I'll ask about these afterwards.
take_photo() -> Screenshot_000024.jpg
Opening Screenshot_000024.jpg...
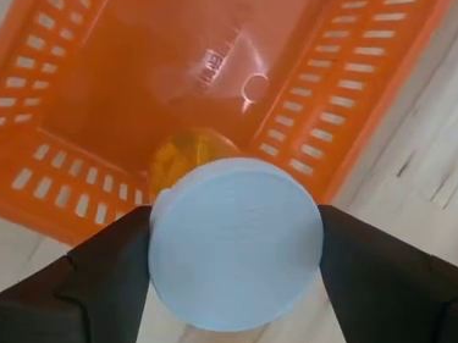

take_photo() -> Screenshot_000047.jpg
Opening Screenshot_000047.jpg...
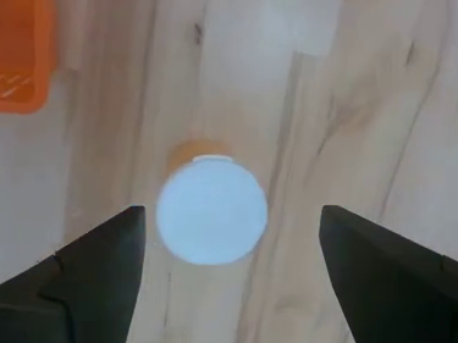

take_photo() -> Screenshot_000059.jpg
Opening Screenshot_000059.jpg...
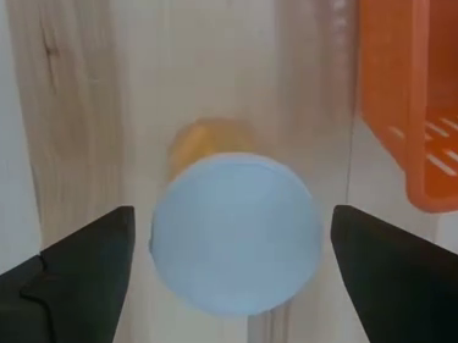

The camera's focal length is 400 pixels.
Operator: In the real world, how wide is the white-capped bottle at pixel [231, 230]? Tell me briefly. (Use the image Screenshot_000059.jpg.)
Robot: About 0.043 meters.
